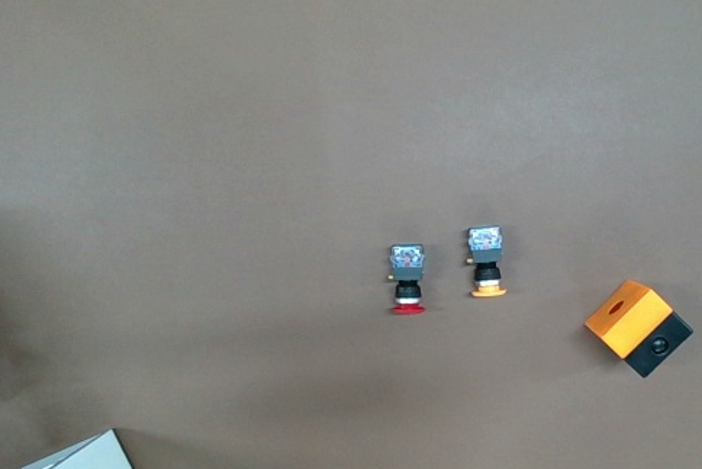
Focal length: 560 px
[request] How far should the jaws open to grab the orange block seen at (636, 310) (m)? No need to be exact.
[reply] 0.07 m
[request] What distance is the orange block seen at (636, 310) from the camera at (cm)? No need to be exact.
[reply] 57 cm
